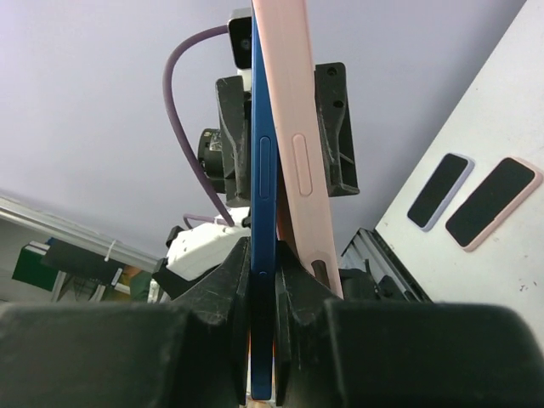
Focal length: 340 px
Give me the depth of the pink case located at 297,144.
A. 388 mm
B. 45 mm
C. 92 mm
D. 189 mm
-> C
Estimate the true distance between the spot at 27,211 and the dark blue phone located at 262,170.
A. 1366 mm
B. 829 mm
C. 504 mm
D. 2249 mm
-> B
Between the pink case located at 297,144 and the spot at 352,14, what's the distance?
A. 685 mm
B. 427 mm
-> A
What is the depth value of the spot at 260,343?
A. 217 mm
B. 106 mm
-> B
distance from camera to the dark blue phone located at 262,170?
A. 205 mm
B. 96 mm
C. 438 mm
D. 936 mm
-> B
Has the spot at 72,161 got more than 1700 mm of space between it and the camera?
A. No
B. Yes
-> A
